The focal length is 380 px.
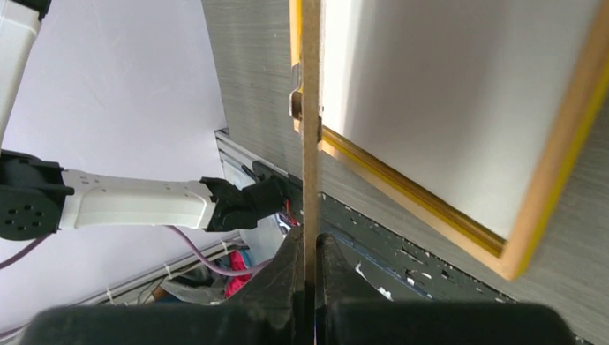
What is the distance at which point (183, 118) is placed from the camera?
86.6 cm

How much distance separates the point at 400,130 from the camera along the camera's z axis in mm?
383

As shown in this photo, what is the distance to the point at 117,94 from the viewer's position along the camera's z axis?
779 mm

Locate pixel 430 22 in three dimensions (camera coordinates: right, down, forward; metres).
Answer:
(0.105, -0.124, 0.315)

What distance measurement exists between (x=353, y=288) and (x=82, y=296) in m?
0.957

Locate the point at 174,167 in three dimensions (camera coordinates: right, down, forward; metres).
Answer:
(-0.299, -0.011, 0.894)

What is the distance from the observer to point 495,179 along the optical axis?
1.000ft

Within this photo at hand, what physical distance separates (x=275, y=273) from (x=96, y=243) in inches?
34.59

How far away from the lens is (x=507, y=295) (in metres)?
0.331

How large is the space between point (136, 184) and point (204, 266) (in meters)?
0.574

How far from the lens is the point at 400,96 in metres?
0.369

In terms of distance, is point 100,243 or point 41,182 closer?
point 41,182

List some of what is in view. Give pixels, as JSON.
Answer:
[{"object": "board", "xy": [311, 104]}]

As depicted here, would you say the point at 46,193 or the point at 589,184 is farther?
the point at 46,193

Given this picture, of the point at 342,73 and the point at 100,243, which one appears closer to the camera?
the point at 342,73

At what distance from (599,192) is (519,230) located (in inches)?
2.55

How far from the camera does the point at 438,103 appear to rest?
333 mm

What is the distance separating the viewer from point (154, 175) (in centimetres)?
86.8
